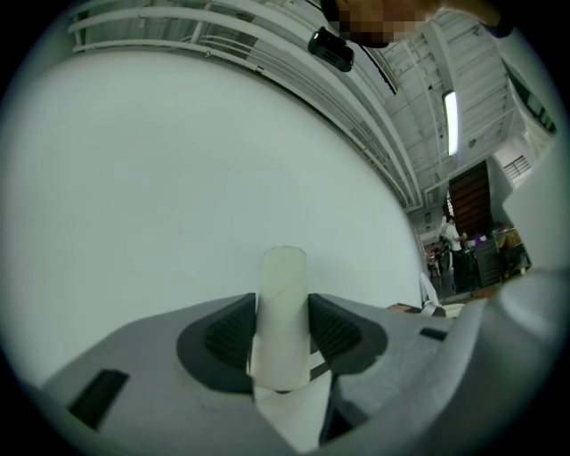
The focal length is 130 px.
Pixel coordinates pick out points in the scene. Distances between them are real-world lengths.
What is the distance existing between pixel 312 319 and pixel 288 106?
1079 mm

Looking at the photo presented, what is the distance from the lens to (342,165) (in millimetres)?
779

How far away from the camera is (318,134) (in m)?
0.770

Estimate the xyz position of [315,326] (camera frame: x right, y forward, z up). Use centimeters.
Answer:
(2.6, 9.7, -8.4)

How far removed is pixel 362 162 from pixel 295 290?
65.57 inches

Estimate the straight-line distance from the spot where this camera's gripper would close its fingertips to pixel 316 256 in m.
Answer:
0.251

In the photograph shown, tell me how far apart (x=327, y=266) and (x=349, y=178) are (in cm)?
64.2

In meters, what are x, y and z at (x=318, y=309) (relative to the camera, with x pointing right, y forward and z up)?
(0.026, 0.095, -0.065)

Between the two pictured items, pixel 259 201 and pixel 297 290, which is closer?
pixel 297 290

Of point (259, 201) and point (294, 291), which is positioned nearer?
point (294, 291)

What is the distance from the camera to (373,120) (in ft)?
3.228

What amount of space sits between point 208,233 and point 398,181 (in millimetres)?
2926

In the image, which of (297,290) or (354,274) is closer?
(297,290)

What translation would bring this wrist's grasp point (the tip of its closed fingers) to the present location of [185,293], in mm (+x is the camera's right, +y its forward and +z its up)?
(-165, 61, -51)

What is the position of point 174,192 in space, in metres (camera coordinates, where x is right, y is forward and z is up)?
(-0.213, 0.210, 0.067)

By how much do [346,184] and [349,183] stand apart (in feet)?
0.210

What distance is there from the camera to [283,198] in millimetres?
361

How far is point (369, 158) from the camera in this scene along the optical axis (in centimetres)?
151.7

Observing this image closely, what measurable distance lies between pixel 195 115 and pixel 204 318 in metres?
0.512

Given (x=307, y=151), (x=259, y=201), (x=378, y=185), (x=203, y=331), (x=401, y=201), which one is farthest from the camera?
(x=401, y=201)

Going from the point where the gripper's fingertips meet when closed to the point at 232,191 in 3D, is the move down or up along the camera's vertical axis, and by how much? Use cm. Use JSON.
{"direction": "up", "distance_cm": 13.3}

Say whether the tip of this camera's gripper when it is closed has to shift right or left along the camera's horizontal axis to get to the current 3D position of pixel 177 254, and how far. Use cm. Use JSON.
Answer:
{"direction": "left", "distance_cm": 18.5}

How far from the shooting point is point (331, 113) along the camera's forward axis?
41.02 inches

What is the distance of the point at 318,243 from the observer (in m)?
0.369

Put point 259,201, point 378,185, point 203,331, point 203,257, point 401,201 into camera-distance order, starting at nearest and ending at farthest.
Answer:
1. point 203,331
2. point 203,257
3. point 259,201
4. point 378,185
5. point 401,201

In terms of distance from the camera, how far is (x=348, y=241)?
0.467 meters

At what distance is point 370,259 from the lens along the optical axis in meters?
0.540
